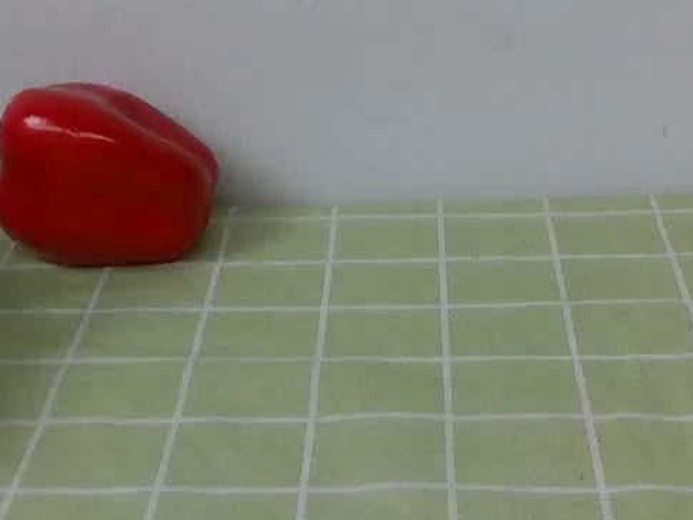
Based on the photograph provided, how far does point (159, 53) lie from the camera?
1.915 feet

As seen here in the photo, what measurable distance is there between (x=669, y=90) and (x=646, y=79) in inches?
0.47

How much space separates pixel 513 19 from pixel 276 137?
0.390ft

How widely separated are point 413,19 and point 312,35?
1.76 inches

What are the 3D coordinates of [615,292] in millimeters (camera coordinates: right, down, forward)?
(108, 13, 526)

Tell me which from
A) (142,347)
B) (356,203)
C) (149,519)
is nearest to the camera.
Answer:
(149,519)

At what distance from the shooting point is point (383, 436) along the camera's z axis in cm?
44.4

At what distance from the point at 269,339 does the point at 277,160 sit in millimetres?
127

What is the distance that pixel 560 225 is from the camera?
0.58m

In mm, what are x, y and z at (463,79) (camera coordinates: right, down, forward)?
(52, -80, 584)

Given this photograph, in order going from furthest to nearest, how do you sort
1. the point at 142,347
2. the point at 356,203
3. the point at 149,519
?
the point at 356,203, the point at 142,347, the point at 149,519

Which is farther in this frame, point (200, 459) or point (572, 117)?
point (572, 117)

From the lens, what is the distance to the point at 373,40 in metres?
0.58

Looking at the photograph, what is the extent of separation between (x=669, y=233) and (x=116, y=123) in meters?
0.24

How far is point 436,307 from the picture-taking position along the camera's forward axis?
1.714 feet

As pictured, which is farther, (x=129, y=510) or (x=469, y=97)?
(x=469, y=97)

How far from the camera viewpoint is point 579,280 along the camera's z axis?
537 mm

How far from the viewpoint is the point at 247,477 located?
427 millimetres

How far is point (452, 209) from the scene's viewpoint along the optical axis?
601 mm

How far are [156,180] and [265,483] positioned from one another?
0.17 metres

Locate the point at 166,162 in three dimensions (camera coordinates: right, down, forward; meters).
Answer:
(-0.076, -0.041, 0.547)

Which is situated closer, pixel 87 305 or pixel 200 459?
pixel 200 459

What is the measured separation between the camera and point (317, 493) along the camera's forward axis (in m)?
0.42
